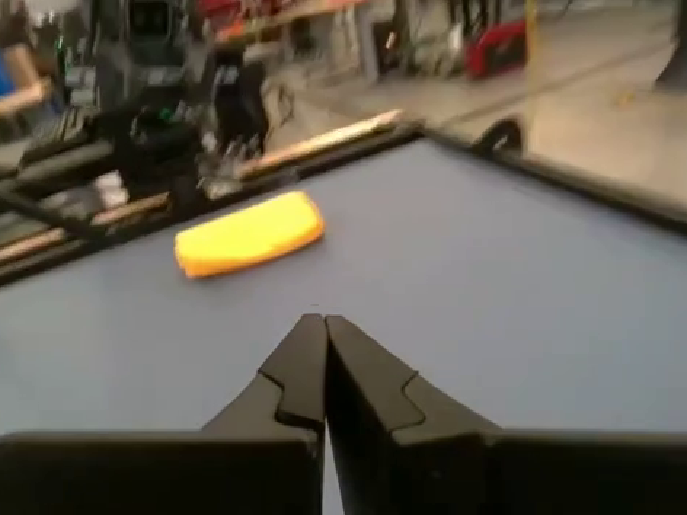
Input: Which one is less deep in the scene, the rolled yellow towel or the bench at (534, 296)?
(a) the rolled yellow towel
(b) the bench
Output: b
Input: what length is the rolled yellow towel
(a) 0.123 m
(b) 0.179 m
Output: b
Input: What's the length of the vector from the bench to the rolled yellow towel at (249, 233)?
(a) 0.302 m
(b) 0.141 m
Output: a
